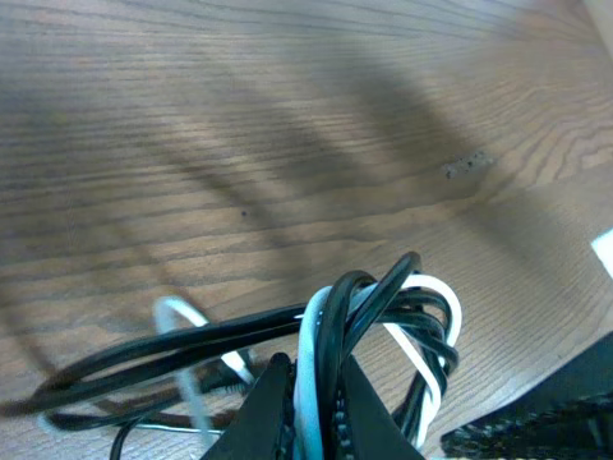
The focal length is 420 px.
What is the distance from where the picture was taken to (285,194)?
0.971ft

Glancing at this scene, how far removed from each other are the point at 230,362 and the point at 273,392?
0.590 ft

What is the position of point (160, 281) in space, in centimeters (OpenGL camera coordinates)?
(-8.3, -2.9, -23.7)

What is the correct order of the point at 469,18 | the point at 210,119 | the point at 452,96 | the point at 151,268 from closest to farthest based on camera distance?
the point at 151,268, the point at 210,119, the point at 452,96, the point at 469,18

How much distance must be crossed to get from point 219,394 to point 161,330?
49 mm

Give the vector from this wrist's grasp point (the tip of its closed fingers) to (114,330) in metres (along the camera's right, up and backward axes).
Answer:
(-0.102, -0.019, -0.124)

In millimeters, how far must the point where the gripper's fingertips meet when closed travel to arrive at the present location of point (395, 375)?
222

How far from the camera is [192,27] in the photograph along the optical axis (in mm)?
299

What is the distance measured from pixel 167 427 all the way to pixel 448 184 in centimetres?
30.5

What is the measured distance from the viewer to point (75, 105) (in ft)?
0.798

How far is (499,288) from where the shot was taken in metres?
0.379

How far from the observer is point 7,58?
0.763ft

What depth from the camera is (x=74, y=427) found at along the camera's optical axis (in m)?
0.199

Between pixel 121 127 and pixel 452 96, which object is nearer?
pixel 121 127

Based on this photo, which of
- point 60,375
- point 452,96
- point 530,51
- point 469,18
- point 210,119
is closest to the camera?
point 60,375

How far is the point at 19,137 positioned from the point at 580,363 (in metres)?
0.279

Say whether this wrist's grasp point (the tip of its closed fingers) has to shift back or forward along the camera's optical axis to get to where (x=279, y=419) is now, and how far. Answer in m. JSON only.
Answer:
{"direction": "back", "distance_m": 0.029}

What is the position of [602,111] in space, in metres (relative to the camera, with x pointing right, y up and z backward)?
(0.452, 0.181, -0.620)

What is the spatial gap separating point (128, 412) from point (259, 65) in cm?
25.0

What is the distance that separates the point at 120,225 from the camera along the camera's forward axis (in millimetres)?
236

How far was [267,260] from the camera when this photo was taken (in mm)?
274

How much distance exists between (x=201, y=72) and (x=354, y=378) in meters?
0.268

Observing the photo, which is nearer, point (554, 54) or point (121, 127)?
point (121, 127)

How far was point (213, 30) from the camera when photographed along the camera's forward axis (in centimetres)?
30.8

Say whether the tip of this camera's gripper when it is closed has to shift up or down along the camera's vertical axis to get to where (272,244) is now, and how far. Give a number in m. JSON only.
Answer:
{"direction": "up", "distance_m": 0.024}

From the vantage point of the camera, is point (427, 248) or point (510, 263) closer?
point (427, 248)

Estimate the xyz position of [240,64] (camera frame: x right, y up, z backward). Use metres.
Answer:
(-0.049, 0.123, -0.310)
